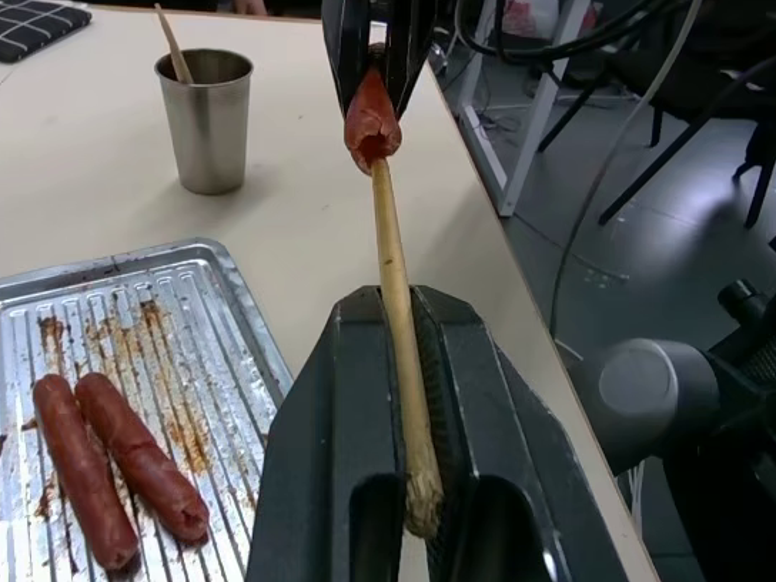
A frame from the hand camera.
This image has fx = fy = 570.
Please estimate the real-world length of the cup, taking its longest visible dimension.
10.0 centimetres

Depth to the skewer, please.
8.9 centimetres

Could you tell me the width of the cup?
5.2 centimetres

